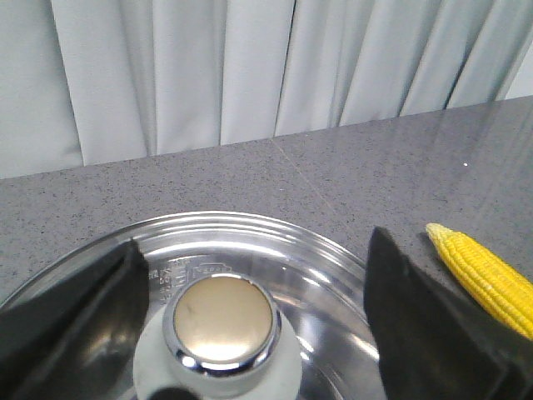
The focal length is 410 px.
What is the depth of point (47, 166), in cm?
51.2
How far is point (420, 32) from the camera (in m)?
0.657
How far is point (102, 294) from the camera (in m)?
0.084
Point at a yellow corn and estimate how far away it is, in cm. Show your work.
Pixel: (493, 282)
Edges: (470, 293), (498, 258)
Span in the image = √((498 − 470)² + (293 − 258)²) = 45 px
True span ≈ 4.5 cm
Distance from the camera = focal length × true span / span in the image = 410 × 4.5 / 45 = 41.0 cm
